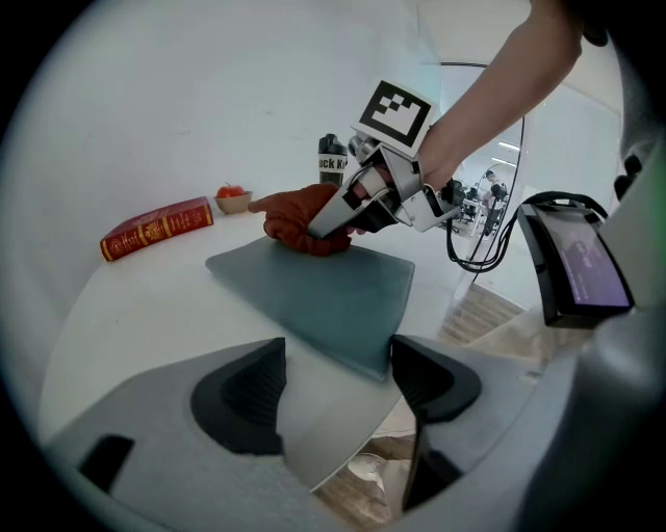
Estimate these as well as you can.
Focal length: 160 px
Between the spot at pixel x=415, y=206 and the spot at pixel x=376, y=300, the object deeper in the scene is the spot at pixel x=415, y=206.
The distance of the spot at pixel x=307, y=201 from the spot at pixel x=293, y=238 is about 1.9 inches.
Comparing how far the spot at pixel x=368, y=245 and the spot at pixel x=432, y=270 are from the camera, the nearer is the spot at pixel x=432, y=270.
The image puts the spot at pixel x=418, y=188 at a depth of 5.3 inches.
